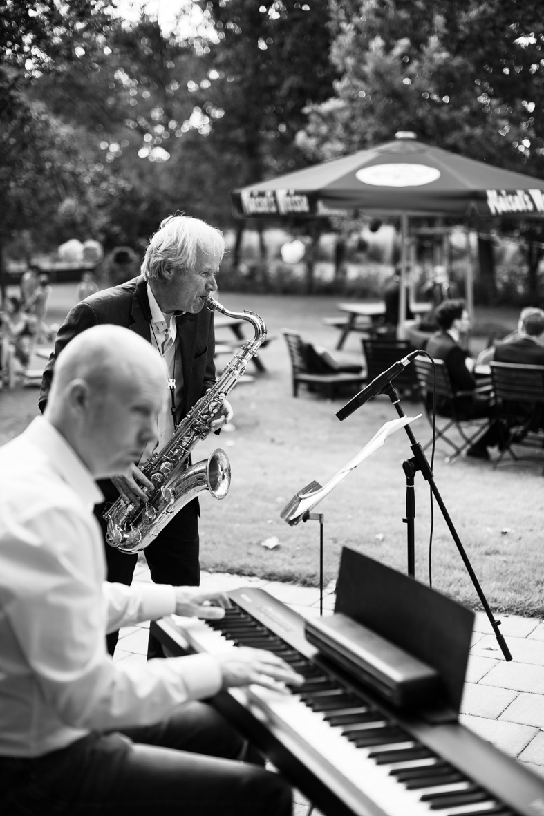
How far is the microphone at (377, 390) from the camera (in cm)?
346.5
